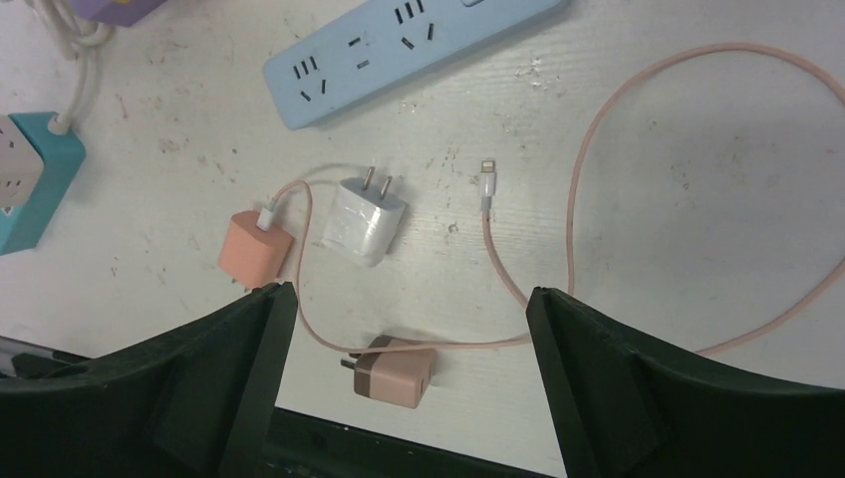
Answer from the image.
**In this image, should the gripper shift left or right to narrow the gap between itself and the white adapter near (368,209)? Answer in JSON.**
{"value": "left"}

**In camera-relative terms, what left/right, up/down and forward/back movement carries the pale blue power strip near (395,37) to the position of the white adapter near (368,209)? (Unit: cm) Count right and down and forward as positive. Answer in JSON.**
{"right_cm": -1.8, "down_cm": 8.8, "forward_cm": 3.8}

